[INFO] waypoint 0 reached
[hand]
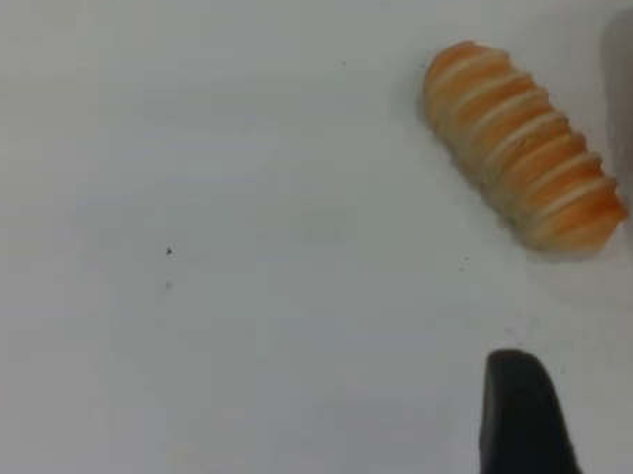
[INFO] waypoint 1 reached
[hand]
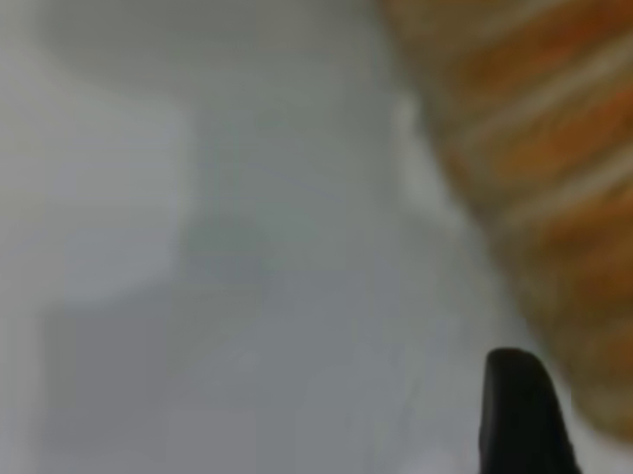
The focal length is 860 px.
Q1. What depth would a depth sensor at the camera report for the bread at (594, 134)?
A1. ~6.9 inches.

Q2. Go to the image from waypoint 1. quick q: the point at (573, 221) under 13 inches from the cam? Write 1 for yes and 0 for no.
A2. 1

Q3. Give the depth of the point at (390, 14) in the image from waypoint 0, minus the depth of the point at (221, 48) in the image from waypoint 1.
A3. 13.7 inches.

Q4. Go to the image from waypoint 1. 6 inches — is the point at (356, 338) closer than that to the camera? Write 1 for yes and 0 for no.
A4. 0

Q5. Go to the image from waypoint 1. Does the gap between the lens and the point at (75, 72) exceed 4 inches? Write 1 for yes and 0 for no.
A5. 1

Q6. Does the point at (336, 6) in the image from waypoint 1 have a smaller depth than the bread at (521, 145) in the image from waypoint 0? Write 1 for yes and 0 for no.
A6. 1

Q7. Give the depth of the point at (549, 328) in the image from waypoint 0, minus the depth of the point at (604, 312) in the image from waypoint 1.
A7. 11.2 inches.

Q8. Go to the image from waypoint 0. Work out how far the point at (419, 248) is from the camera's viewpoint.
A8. ~19.2 inches.

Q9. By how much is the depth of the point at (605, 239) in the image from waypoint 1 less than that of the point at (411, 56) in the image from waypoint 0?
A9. 14.3 inches.

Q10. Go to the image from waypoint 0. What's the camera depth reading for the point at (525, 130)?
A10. ~18.4 inches.

